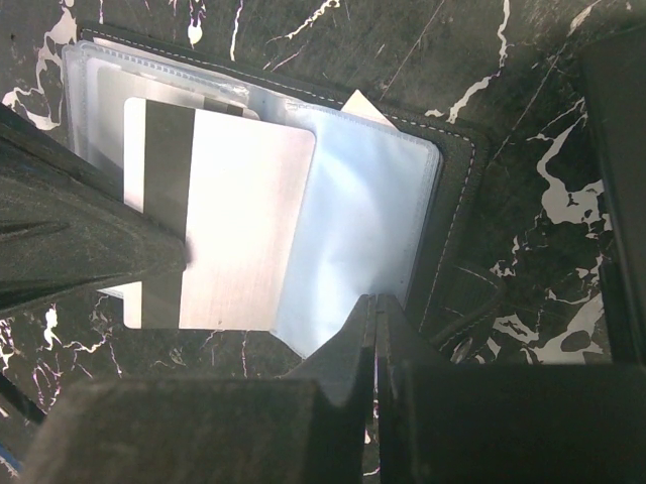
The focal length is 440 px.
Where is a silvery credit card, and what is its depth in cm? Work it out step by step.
Pixel: (237, 222)
Edge pixels: (145, 213), (297, 216)
Span in pixels = √((297 − 145)² + (216 − 213)²) = 152 px
True span ≈ 4.8 cm
Depth = focal length × true span ÷ span in pixels = 440 × 4.8 ÷ 152 = 13.9 cm
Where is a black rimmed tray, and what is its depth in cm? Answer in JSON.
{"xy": [630, 203], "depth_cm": 6.4}
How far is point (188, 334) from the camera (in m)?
0.206
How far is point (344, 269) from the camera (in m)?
0.152
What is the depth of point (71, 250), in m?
0.127
